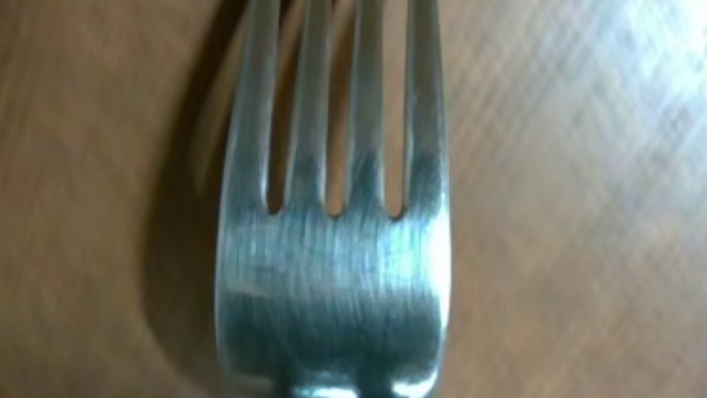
Q: Range to the spot at <505, 357>?
(A) 265 millimeters (B) 157 millimeters (C) 448 millimeters (D) 93 millimeters
A: D
Q: Estimate depth: the spot at <190, 141>.
(A) 79 millimeters (B) 116 millimeters
A: A
Q: How far is the spot at <260, 0> to the spot at <505, 357>?
(A) 119 millimeters (B) 61 millimeters (C) 32 millimeters
A: B
Q: Please determine how far apart the spot at <326, 249> and the spot at <328, 304> are. A rough figure will do.
A: 7 millimeters.
Q: So how far away from us is the spot at <546, 59> in this picture?
(A) 81 millimeters (B) 43 millimeters
A: A
